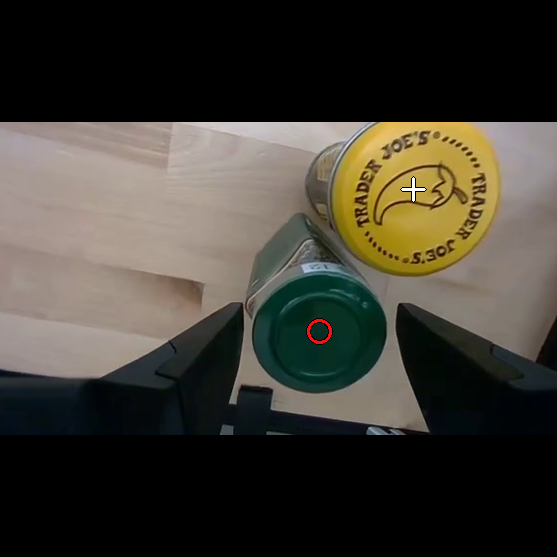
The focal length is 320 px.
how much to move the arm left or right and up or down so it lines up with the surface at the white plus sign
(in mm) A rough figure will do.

right by 25 mm, then up by 43 mm

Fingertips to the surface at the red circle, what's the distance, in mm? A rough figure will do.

about 9 mm

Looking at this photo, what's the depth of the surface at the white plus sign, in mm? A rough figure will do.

about 90 mm

